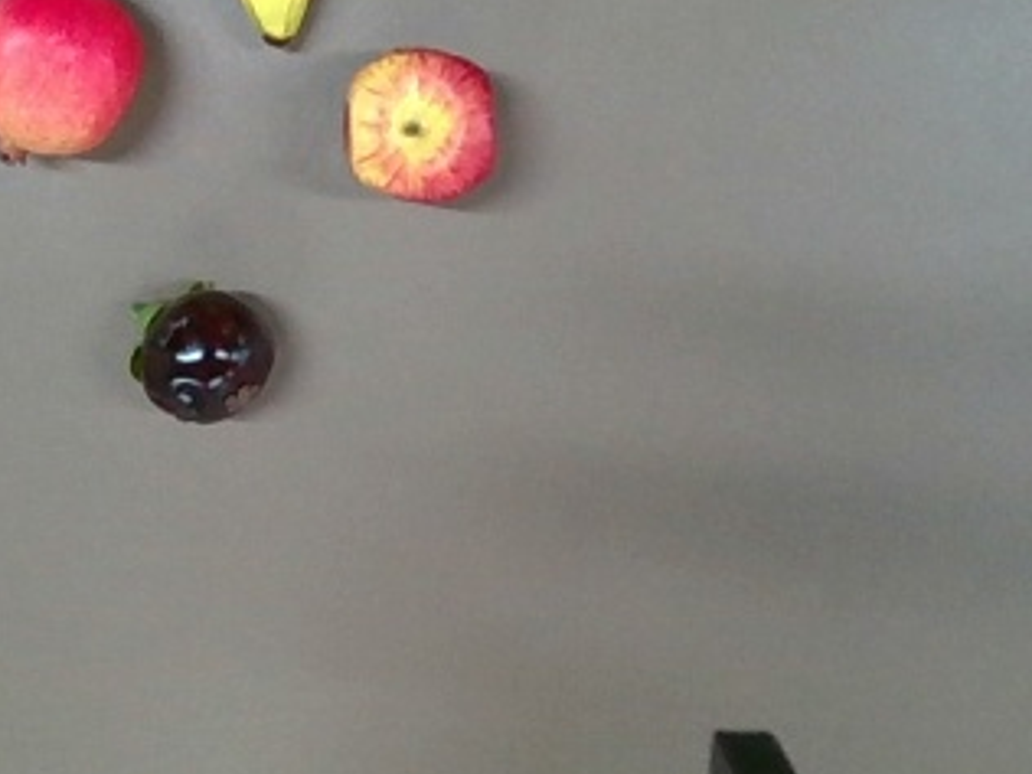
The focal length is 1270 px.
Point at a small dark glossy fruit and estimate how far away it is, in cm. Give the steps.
Position in the image: (204, 351)
Edges: (135, 354), (272, 354)
Span in pixels = 272 − 135 = 137 px
Actual span ≈ 6.1 cm
Depth = focal length × actual span ÷ span in pixels = 1270 × 6.1 ÷ 137 = 56.5 cm
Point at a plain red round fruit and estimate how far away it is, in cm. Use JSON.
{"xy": [53, 50], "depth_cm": 52.3}
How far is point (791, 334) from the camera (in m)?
0.598
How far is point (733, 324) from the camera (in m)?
0.598
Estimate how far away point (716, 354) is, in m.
0.601
